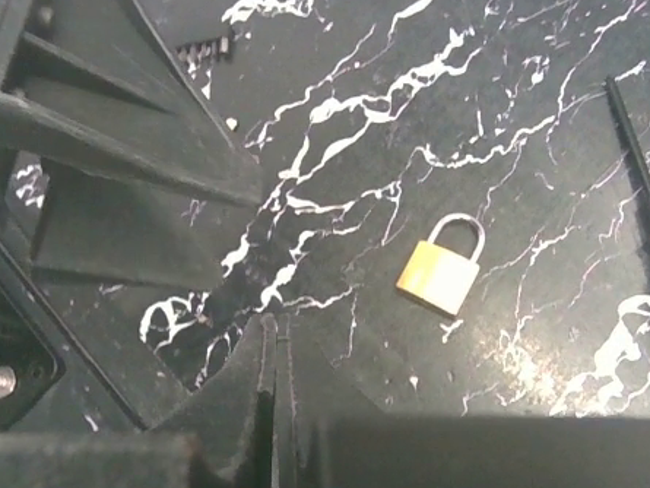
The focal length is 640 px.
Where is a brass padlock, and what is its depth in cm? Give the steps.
Pixel: (438, 273)
Endpoints: (418, 244), (477, 274)
Apparent size = sqrt((477 - 418)^2 + (274 - 244)^2) = 66 px
True size ≈ 3.6 cm
Distance from the camera = focal length * true size / apparent size = 640 * 3.6 / 66 = 34.9 cm
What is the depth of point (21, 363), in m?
0.405
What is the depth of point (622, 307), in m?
0.333
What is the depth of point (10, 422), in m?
0.396
